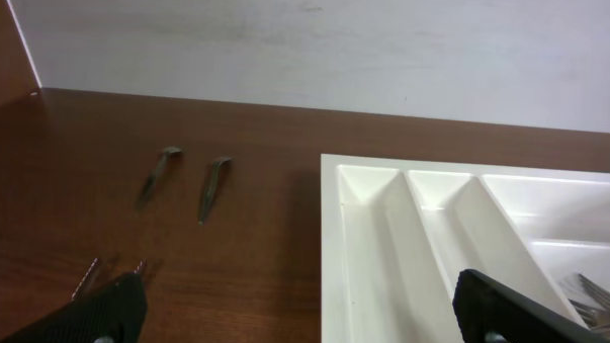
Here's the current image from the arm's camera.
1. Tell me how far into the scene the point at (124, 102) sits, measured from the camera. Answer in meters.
Close to 0.598 meters.
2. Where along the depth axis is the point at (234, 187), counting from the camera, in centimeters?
The camera is 40.1 centimeters from the point at (234, 187).
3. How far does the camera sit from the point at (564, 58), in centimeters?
Roughly 54.5 centimeters.
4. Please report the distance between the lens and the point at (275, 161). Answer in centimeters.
About 45.6 centimeters.
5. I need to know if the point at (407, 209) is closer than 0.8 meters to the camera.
Yes.
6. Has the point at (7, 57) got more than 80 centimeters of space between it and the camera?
No.
